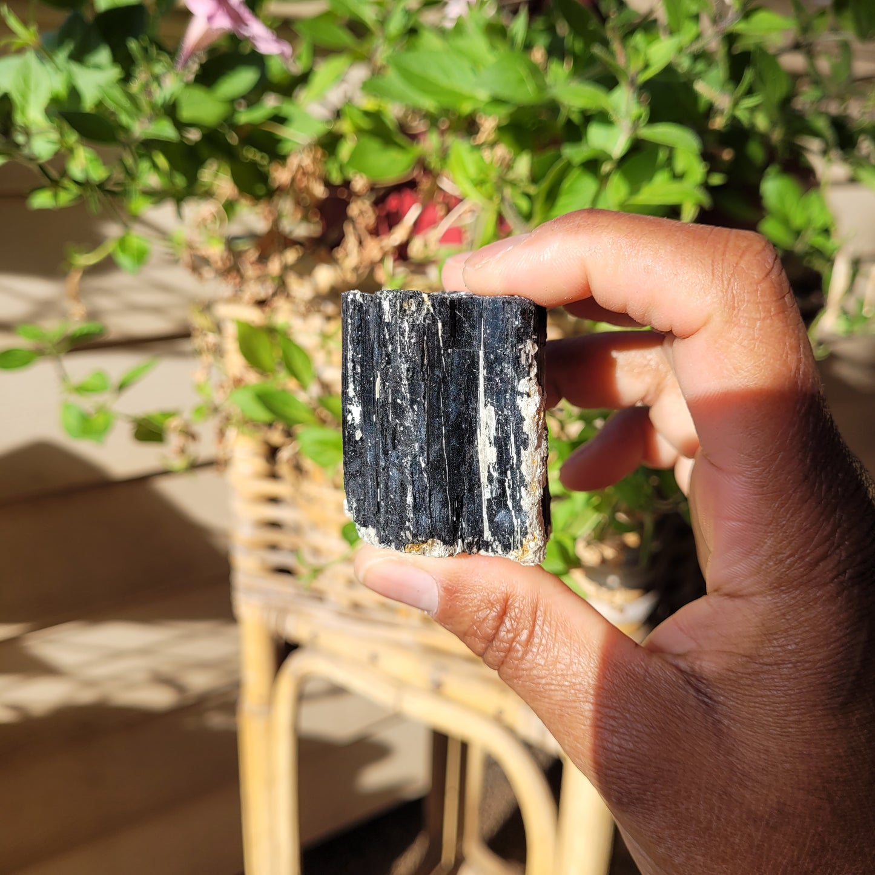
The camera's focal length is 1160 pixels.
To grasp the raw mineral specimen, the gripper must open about 4.0 cm.
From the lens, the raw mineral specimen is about 23.0 cm away.
